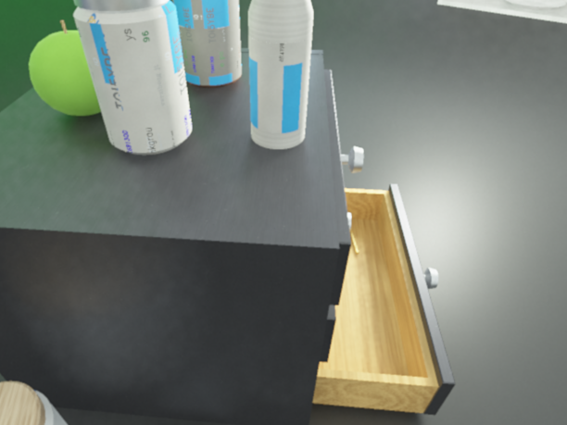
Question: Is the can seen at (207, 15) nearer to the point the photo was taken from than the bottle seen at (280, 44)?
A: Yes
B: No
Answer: B

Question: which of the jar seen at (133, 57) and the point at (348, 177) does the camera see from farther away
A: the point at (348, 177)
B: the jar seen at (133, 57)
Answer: A

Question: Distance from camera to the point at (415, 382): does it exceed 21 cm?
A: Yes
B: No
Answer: A

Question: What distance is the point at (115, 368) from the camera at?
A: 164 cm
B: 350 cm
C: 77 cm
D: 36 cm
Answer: D

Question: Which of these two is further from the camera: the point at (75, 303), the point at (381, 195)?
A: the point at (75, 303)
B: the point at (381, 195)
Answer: B

